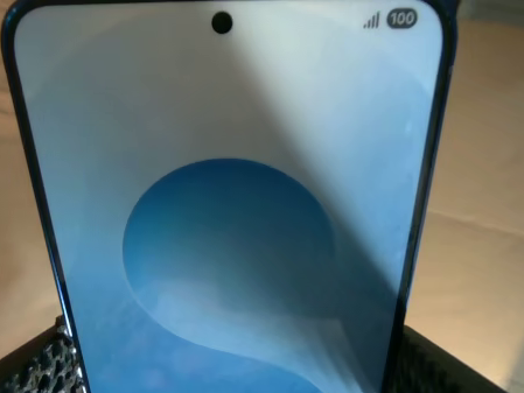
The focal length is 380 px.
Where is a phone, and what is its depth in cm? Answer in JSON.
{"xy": [230, 118], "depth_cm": 6.8}
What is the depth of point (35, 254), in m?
0.348
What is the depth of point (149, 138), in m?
0.070
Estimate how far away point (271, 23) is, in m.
0.062
